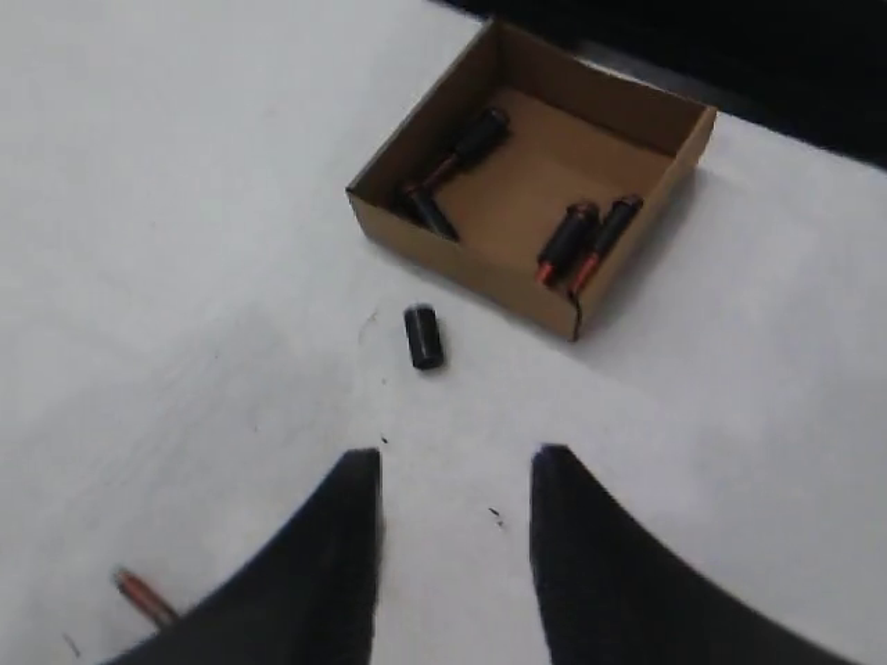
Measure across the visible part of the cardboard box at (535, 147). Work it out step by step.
True size ≈ 14.7 cm
Edges: (466, 286), (579, 62)
Size in the image = √((579 - 466)² + (286 - 62)²) = 251 px
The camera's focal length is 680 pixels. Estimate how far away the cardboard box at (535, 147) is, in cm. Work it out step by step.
Distance = focal length × true size / size in the image = 680 × 14.7 / 251 = 39.8 cm
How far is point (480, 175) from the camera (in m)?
0.418
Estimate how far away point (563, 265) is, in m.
0.372
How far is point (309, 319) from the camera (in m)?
0.391
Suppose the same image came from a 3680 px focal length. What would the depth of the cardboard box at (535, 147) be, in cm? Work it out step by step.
Distance = focal length × true size / size in the image = 3680 × 14.7 / 251 = 215.5 cm
